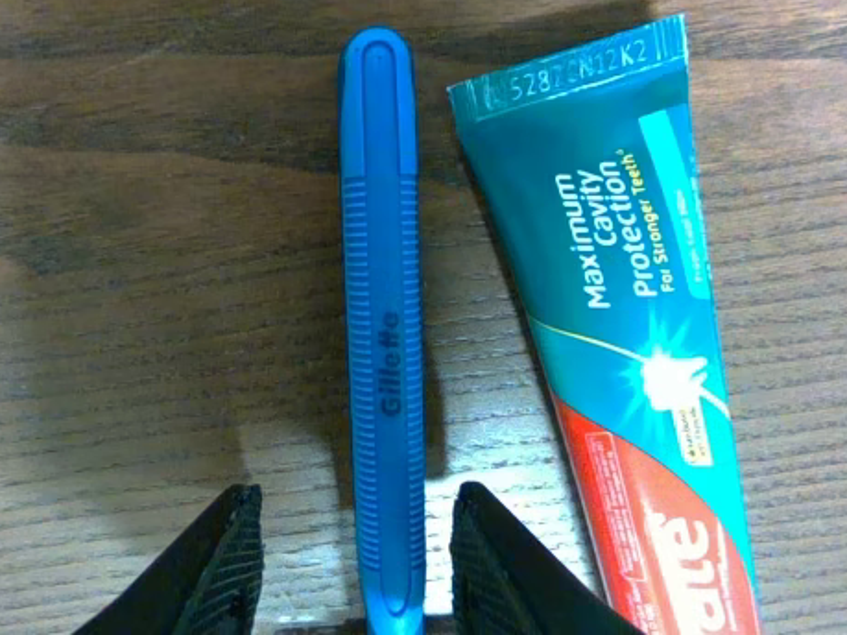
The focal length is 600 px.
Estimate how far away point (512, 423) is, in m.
0.104
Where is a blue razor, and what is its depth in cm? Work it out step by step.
Position in the image: (381, 163)
Edges: (347, 332), (421, 330)
Apparent size = sqrt((421 - 347)^2 + (332 - 330)^2) = 74 px
Physical size ≈ 1.1 cm
Depth = focal length * physical size / apparent size = 600 * 1.1 / 74 = 8.9 cm
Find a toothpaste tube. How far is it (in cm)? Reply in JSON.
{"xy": [572, 120], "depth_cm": 8.3}
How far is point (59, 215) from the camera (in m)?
0.093
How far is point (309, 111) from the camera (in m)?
0.091
